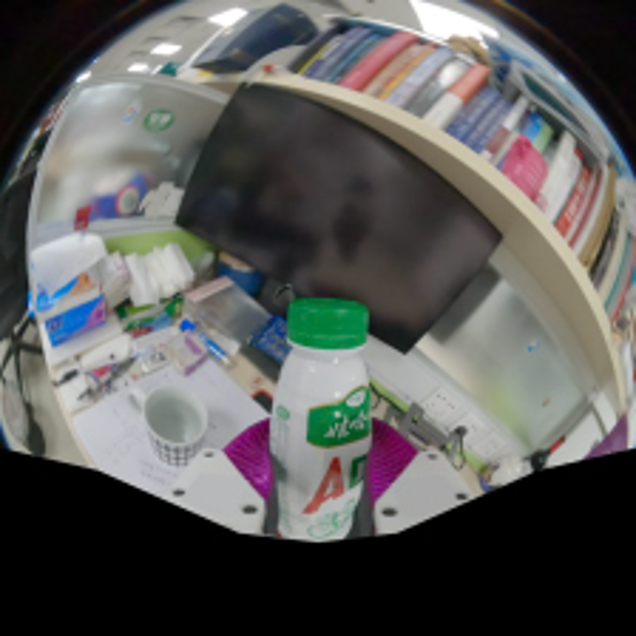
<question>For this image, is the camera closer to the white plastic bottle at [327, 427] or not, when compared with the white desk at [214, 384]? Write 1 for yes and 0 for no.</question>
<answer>1</answer>
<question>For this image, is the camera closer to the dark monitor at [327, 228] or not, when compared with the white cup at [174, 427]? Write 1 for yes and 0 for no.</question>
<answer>0</answer>
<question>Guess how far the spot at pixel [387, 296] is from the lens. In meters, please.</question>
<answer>about 0.44 m</answer>
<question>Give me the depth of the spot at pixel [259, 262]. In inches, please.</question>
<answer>about 17 in</answer>
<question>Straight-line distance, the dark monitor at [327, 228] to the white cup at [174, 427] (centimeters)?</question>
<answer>about 39 cm</answer>
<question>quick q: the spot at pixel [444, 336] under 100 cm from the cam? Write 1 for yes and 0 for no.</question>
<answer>1</answer>
